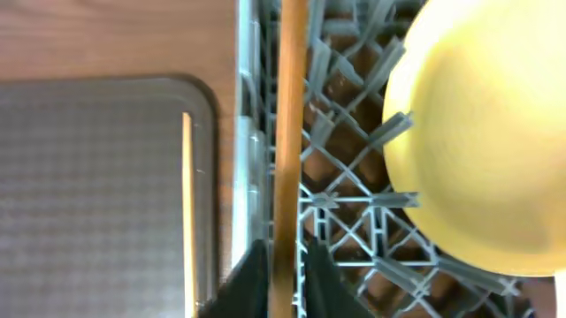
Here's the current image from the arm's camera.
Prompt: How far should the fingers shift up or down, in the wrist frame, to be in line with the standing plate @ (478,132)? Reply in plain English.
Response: To line the gripper up with the standing plate @ (478,132) in its own frame, it must move 0.6 centimetres up.

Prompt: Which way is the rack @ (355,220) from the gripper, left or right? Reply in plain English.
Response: The lateral correction needed for the rack @ (355,220) is to the right.

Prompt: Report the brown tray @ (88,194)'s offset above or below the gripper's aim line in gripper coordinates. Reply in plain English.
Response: The up/down move of the end effector in its own frame that lines it up with the brown tray @ (88,194) is 7.6 centimetres down.

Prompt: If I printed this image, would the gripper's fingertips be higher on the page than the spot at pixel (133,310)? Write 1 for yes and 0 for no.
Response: 1.

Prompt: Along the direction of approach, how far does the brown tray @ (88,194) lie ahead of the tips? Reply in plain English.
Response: Along the tool axis, the brown tray @ (88,194) sits beyond the tool tip by 16.3 centimetres.

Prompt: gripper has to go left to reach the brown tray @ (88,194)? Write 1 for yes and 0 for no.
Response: 1

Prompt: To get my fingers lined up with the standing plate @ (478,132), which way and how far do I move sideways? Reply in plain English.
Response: The left-right offset of the standing plate @ (478,132) with respect to the end effector is 13.4 centimetres right.

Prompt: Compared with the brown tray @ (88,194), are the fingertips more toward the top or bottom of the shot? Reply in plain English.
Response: The fingertips are closer to the bottom edge than the brown tray @ (88,194).

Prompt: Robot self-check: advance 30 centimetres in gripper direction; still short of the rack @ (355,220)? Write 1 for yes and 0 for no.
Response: 0

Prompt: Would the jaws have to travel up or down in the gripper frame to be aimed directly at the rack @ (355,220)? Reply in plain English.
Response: To aim directly at the rack @ (355,220), the end effector must shift, in its own frame, down.

